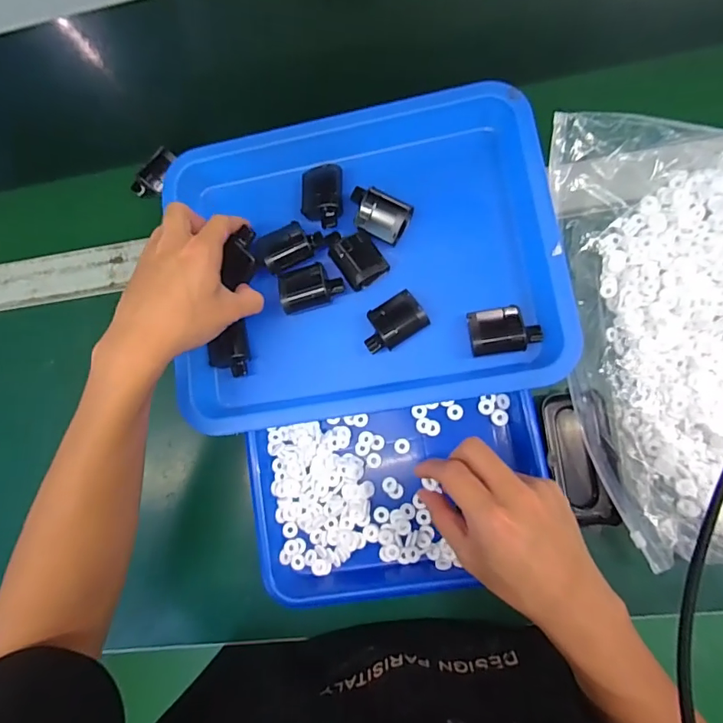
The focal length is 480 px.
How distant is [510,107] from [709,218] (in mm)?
198

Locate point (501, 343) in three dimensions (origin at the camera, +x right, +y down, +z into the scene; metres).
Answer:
(0.111, -0.014, 0.379)

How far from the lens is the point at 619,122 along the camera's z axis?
41.1 centimetres

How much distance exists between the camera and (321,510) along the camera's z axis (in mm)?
423

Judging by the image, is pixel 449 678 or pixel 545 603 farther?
pixel 449 678

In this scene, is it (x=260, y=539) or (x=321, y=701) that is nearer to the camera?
(x=321, y=701)

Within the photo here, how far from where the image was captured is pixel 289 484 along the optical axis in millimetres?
431

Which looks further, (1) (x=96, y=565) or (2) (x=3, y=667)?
(1) (x=96, y=565)

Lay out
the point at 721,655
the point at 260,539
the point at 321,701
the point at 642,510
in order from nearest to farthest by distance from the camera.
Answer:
the point at 321,701
the point at 642,510
the point at 260,539
the point at 721,655

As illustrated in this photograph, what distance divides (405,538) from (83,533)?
245mm

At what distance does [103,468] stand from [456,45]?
0.689 metres

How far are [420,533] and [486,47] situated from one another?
651mm

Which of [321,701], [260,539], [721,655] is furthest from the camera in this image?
[721,655]

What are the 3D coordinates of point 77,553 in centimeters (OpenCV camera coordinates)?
(-19.3, 13.1, 32.5)

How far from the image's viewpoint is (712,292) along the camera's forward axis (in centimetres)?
40.5

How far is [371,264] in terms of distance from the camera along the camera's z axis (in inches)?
16.02

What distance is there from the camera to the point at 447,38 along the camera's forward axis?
662 millimetres

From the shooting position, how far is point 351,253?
1.329ft

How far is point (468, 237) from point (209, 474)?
0.339m

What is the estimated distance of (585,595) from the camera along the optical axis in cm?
29.3

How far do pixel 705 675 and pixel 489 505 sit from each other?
1130mm

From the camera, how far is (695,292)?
1.334ft

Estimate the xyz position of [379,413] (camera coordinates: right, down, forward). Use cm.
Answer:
(1.6, 4.8, 43.2)
